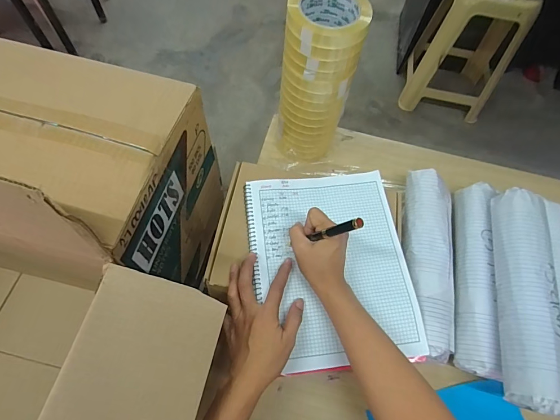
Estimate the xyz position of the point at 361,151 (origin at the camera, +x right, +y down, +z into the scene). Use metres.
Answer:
(0.170, -0.123, 0.703)

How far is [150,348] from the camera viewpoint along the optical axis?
35.8cm

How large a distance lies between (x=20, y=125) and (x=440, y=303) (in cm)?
62.3

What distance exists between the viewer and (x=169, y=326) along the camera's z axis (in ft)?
1.217

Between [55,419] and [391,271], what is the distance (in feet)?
1.392

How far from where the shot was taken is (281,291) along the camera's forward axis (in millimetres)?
465

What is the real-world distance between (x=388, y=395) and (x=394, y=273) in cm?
18.0

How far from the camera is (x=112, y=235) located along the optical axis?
37.9 cm

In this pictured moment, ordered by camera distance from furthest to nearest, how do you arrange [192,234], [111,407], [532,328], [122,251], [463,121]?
[463,121]
[192,234]
[532,328]
[122,251]
[111,407]

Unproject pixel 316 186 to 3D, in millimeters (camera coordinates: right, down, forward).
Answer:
(59, -39, 557)

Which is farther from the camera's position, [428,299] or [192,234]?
[192,234]

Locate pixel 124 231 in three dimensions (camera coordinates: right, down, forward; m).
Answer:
(-0.180, 0.025, 0.396)

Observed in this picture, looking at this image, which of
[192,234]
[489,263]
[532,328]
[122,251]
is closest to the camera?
[122,251]

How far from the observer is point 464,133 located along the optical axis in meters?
2.097

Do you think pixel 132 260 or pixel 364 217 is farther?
pixel 364 217

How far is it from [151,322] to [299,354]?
200 mm

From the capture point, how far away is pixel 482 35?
6.890 ft

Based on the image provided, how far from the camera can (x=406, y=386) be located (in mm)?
354

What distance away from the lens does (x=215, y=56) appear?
2.331m

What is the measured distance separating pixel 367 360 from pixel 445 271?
22.4 cm

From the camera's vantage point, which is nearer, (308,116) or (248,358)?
(248,358)

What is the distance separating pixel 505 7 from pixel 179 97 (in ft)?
6.026

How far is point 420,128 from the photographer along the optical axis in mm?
2147
